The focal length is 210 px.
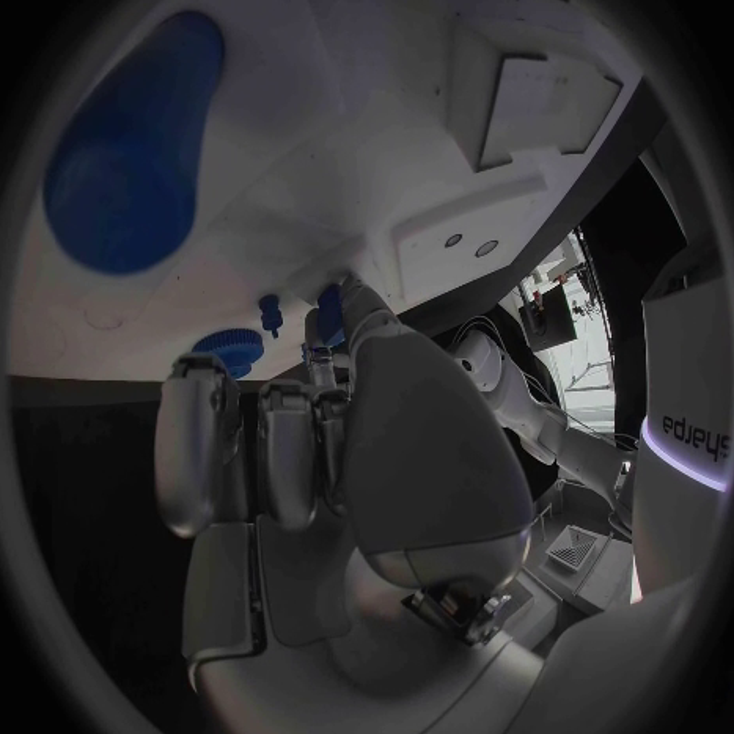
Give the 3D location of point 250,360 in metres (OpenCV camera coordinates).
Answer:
(-0.096, -0.004, 0.157)

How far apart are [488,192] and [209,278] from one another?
16.0 centimetres

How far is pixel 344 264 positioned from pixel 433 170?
6.3 centimetres

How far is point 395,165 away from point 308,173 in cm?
3.6

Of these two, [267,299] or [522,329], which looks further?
[522,329]

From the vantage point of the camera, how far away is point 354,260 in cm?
11.5

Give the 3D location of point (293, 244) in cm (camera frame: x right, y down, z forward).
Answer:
(-3.6, -4.8, 9.3)

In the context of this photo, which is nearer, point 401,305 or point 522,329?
point 401,305

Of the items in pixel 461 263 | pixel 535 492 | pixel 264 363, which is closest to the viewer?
pixel 461 263

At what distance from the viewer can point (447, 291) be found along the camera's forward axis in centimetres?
26.5

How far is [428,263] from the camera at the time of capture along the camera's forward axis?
0.507 feet

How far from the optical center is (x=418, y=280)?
0.589 ft

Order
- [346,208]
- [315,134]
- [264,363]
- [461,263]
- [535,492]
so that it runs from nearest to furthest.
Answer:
[315,134] → [346,208] → [461,263] → [264,363] → [535,492]

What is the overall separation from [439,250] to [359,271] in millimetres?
62

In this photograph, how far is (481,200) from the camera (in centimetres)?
10.1

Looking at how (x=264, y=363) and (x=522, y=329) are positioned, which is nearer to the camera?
(x=264, y=363)

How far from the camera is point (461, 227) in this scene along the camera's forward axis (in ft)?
0.39

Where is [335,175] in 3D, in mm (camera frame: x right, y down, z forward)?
(-12, -60, 68)

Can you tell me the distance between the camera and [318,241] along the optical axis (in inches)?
3.90

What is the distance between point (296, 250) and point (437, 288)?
17.2 centimetres

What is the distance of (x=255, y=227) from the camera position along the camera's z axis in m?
0.07

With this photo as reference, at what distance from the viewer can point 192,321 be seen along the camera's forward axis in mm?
103

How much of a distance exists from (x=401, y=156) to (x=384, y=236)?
47 millimetres
